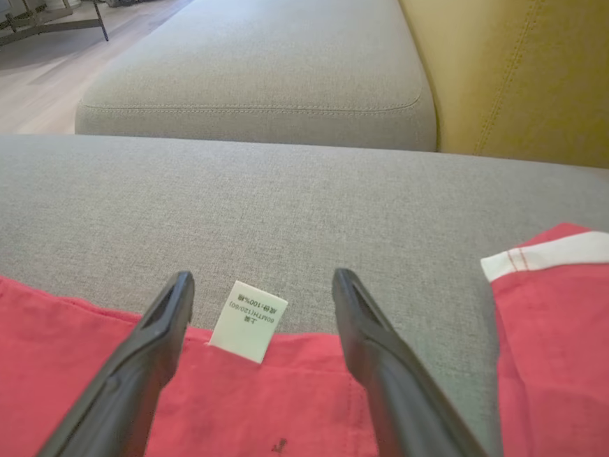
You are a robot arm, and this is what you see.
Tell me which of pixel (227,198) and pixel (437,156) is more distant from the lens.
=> Pixel (437,156).
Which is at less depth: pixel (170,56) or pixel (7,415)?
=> Pixel (7,415).
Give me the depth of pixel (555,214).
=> 25.2 centimetres.
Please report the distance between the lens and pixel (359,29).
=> 63.8 centimetres.
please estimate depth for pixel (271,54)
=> 54.1 centimetres.
